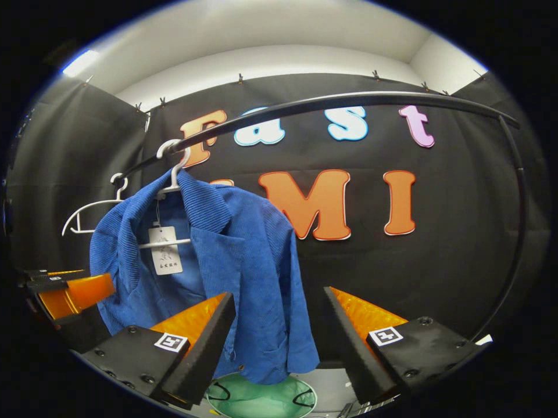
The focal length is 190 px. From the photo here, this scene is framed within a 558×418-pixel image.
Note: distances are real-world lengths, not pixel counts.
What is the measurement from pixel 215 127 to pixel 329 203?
59.7 cm

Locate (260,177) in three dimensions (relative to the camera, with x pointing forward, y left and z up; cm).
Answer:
(78.0, 8.0, 15.3)

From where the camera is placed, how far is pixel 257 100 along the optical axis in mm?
826

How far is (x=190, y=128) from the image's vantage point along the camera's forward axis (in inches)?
33.32

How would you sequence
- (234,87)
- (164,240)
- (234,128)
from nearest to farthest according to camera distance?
(234,128), (164,240), (234,87)

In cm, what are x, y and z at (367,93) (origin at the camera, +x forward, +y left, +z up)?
(14.3, -9.4, 13.8)

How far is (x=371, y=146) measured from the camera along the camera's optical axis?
28.28 inches

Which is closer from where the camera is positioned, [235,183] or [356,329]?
[356,329]

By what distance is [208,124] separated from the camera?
84.0 centimetres

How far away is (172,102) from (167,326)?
51.65 inches

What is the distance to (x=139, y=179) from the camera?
0.839 metres

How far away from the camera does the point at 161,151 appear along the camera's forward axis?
262 millimetres

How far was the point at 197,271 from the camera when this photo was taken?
28.5 cm

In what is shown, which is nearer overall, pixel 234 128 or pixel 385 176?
pixel 234 128

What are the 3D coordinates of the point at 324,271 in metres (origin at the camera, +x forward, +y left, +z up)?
(0.728, -0.194, -0.300)

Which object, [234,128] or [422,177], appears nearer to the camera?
[234,128]

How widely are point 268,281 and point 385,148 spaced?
78.9cm

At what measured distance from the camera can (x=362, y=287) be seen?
702mm

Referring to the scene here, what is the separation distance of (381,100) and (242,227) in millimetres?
294

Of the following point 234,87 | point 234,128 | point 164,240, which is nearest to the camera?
point 234,128

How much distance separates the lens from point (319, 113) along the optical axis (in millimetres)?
769

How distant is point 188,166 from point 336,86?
93.8 centimetres

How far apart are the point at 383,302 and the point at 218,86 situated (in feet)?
5.323
